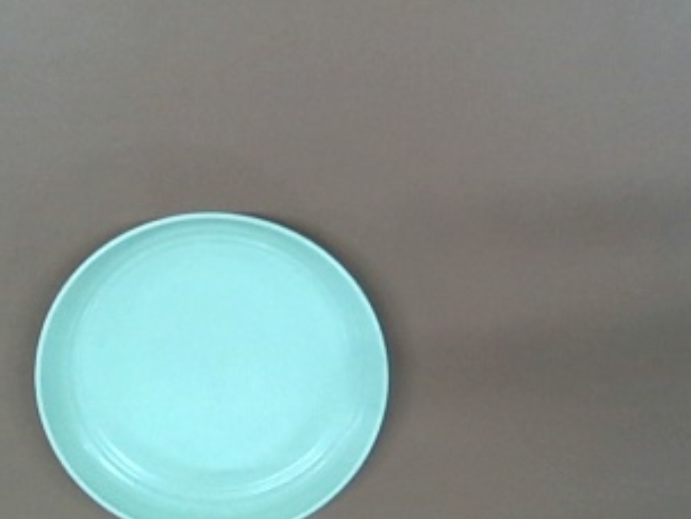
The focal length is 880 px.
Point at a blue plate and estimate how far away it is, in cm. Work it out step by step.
Position in the image: (217, 376)
Edge pixels: (35, 377), (387, 377)
Apparent span = 387 − 35 = 352 px
Physical span ≈ 19.9 cm
Distance from the camera = focal length × physical span / apparent span = 880 × 19.9 / 352 = 49.8 cm
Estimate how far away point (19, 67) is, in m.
0.474
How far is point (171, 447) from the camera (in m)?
0.528
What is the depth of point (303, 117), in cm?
48.9
